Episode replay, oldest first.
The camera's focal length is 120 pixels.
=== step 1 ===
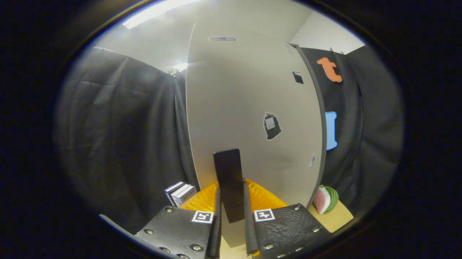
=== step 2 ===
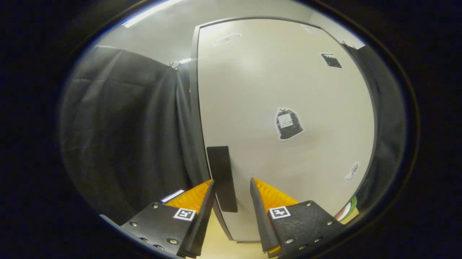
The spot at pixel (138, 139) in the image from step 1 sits 533 mm from the camera.
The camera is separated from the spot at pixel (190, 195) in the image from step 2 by 101 mm.
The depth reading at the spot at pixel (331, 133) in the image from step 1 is 625 mm.
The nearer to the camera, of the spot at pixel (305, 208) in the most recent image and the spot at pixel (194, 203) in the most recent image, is the spot at pixel (305, 208) in the most recent image.
